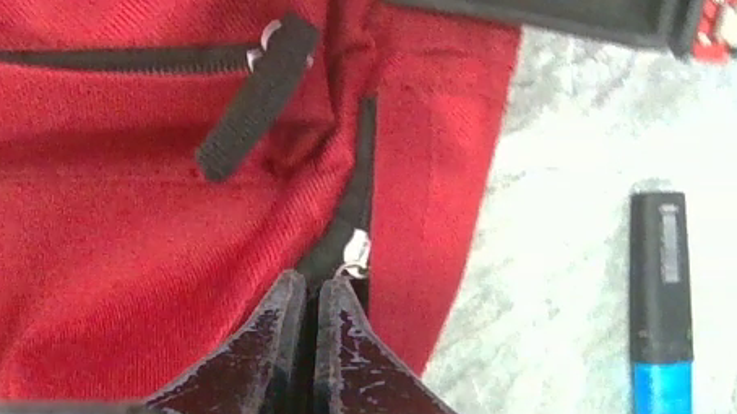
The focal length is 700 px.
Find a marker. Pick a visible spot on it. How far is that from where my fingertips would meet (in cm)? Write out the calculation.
Where the fingertips would meet: at (318, 288), depth ≈ 14.9 cm
Marker: at (661, 302), depth ≈ 29.4 cm
Ahead = object depth - fingertip depth = 29.4 - 14.9 = 14.5 cm
Right of the fingertips ≈ 13.9 cm
Down from the fingertips ≈ 2.4 cm
Total distance = √(ahead² + right² + down²) = √(14.5² + 13.9² + 2.4²) = 20.2 cm
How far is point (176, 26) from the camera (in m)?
0.234
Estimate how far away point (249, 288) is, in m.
0.230
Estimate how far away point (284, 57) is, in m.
0.226
